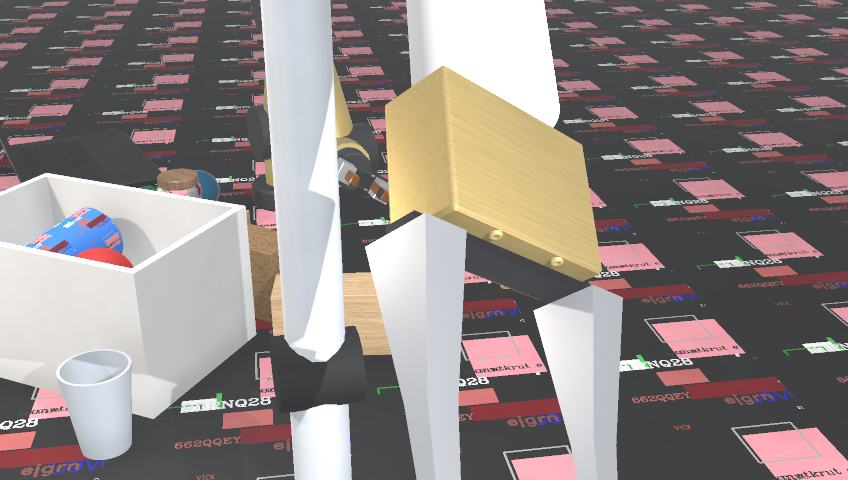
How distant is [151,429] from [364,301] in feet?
0.89

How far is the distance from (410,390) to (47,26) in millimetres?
3051

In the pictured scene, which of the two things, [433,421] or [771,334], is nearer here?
[433,421]

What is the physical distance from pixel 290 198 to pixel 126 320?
0.36 meters

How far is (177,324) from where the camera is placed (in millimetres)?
1029

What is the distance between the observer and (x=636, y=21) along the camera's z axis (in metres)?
3.06

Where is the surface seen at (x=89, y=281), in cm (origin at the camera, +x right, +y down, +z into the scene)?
(-34.0, 4.2, 97.8)

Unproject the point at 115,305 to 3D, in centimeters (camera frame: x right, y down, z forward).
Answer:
(-31.3, 6.7, 97.5)

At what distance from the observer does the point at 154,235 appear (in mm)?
1178

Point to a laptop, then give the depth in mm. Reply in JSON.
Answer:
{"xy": [84, 159], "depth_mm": 1771}

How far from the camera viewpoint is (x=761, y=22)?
3.03 meters

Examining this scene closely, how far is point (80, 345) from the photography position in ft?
3.34

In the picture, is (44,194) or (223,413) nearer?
(223,413)

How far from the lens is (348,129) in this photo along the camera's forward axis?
144.0 cm

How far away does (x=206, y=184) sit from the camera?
5.022ft

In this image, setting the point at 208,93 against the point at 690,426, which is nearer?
the point at 690,426

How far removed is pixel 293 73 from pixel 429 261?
39.4cm

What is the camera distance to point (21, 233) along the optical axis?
1.19 m
